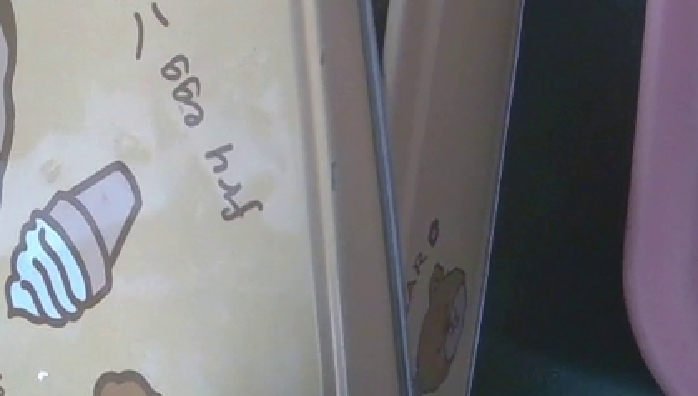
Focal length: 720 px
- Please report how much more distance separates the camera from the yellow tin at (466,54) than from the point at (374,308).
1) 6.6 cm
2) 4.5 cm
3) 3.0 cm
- 3
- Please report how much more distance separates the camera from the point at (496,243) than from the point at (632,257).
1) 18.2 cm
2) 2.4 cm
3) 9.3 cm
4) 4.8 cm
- 2
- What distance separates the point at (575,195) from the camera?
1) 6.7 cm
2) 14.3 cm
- 2
